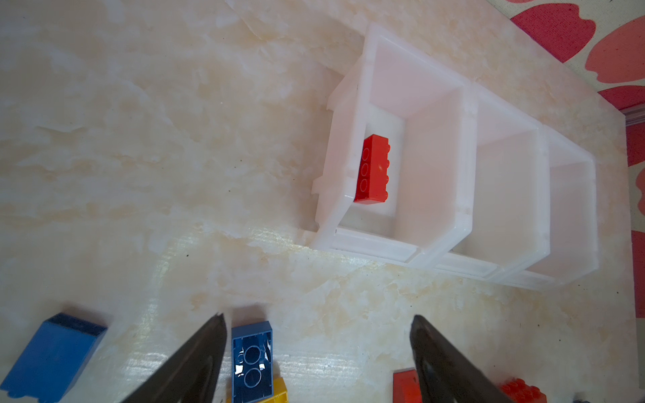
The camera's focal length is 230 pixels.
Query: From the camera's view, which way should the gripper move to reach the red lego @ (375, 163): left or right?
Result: right
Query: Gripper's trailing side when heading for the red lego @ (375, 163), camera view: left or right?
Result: left
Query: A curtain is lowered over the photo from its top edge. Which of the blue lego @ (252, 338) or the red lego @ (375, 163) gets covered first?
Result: the red lego
